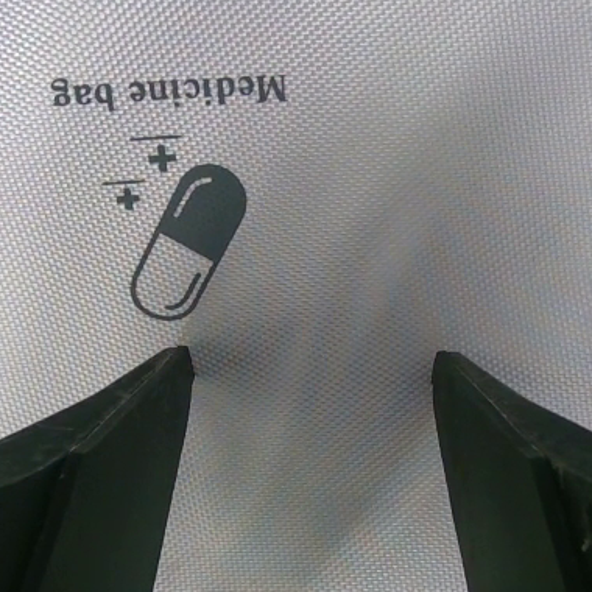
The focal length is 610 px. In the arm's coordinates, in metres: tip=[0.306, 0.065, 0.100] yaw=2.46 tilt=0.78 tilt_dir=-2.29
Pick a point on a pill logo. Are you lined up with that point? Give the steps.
Pill logo: pixel (204, 212)
Spot straight below the gripper: (309, 361)
Error right in the picture ~ -0.024 m
Error up in the picture ~ 0.036 m
Picture right, in the arm's axes = (cos(yaw), sin(yaw)) = (cos(2.46), sin(2.46)) = (-0.777, 0.630)
Picture up, in the arm's axes = (-sin(yaw), cos(yaw)) = (-0.630, -0.777)
Move = error right * picture right + error up * picture up = -0.024 * (-0.777, 0.630) + 0.036 * (-0.630, -0.777) = (-0.004, -0.043) m
Target = tip + move = (0.306, 0.065) + (-0.004, -0.043) = (0.302, 0.022) m
Distance to move = sqrt((-0.004)**2 + (-0.043)**2) = 0.043 m
Lined up (within 0.02 m)? 0.043 >= 0.02, so no
